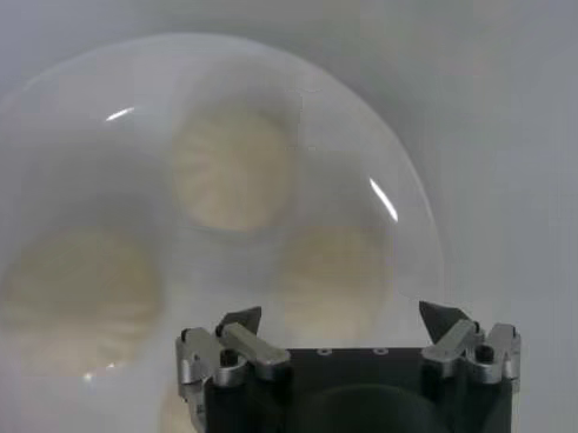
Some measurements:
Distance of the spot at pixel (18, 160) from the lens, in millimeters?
227 millimeters
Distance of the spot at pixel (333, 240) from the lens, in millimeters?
281 millimeters
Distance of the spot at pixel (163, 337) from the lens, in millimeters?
252 millimeters
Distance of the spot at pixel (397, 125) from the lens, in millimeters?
305 millimeters
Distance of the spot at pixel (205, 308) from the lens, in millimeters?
260 millimeters
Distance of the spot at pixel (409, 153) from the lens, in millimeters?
306 millimeters
